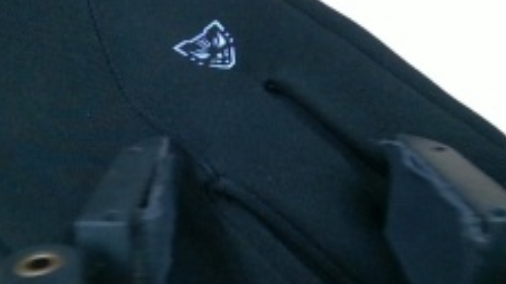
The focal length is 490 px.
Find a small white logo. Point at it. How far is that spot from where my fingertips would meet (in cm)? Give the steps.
Where the fingertips would meet: at (276, 178), depth ~ 11.2 cm
Small white logo: at (209, 48), depth ~ 12.8 cm
Ahead = object depth - fingertip depth = 12.8 - 11.2 = 1.6 cm
Right of the fingertips ~ -1.6 cm
Down from the fingertips ~ -3.3 cm
Straight-line distance = sqrt(ahead**2 + right**2 + down**2) = sqrt(1.6**2 + (-1.6)**2 + (-3.3)**2) = 4.0 cm
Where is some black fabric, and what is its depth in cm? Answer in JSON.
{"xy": [92, 32], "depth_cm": 13.3}
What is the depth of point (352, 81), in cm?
11.5
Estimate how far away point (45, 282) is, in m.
0.061
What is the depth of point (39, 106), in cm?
12.1
